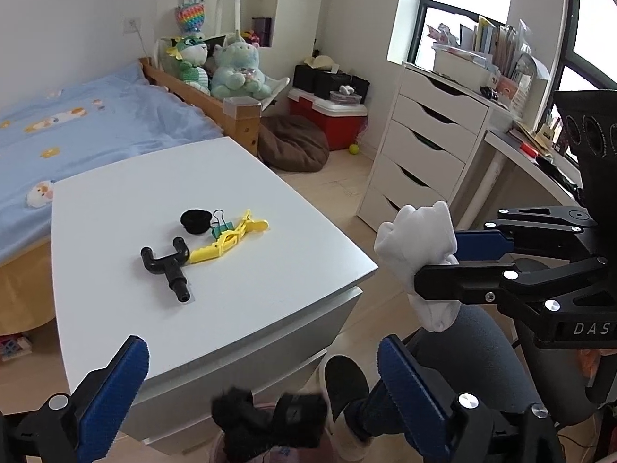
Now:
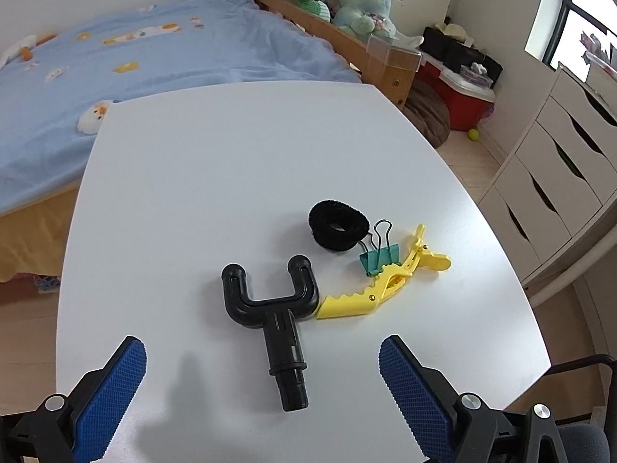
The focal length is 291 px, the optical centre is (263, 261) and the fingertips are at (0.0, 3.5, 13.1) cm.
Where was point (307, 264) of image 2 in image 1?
[181, 240]
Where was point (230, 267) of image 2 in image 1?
[144, 248]
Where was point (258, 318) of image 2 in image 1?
[160, 267]
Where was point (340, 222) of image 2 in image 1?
[195, 217]
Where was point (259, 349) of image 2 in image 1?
[163, 281]
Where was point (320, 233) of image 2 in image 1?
[187, 226]
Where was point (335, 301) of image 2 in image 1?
[196, 251]
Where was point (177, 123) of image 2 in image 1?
[102, 189]
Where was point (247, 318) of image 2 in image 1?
[156, 268]
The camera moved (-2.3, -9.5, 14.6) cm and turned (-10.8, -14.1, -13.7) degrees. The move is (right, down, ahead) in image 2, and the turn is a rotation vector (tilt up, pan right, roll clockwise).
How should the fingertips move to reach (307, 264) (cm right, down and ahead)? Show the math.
In image 1: (181, 240)
Lens distortion: small
With the camera's turn undone = (181, 240) rotated by (10.8, 14.1, 13.7) degrees = (266, 175)
Disparity in y = 175 − 264 = -89 px
Pixels from centre = 175 − 261 = -86 px
Depth = (focal length × move down − pixels from centre × move ahead) ÷ disparity = (291 × (-9.5) − (-86) × 14.6) ÷ (-89) = (-2764.5 − (-1255.6)) ÷ (-89) = -1508.9 ÷ (-89) = 17.0 cm
Right of the camera = (x − centre x) × depth ÷ focal length = (307 − 263) × 17.0 ÷ 291 = 2.6 cm
Down from the camera = (y − centre y) × depth ÷ focal length = (264 − 261) × 17.0 ÷ 291 = 0.2 cm
From the fingertips = (right, down, depth) − fingertips = (2.6, 0.2, 17.0) − (0.0, 3.5, 13.1) = (2.6, -3.3, 3.9) cm
Between the fingers? no
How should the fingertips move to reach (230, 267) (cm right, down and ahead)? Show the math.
In image 1: (144, 248)
Lens distortion: small
With the camera's turn undone = (144, 248) rotated by (10.8, 14.1, 13.7) degrees = (231, 176)
Disparity in y = 176 − 267 = -91 px
Pixels from centre = 176 − 261 = -85 px
Depth = (focal length × move down − pixels from centre × move ahead) ÷ disparity = (291 × (-9.5) − (-85) × 14.6) ÷ (-91) = (-2764.5 − (-1241)) ÷ (-91) = -1523.5 ÷ (-91) = 16.7 cm
Right of the camera = (x − centre x) × depth ÷ focal length = (230 − 263) × 16.7 ÷ 291 = -1.9 cm
Down from the camera = (y − centre y) × depth ÷ focal length = (267 − 261) × 16.7 ÷ 291 = 0.3 cm
From the fingertips = (right, down, depth) − fingertips = (-1.9, 0.3, 16.7) − (0.0, 3.5, 13.1) = (-1.9, -3.2, 3.6) cm
Between the fingers? no
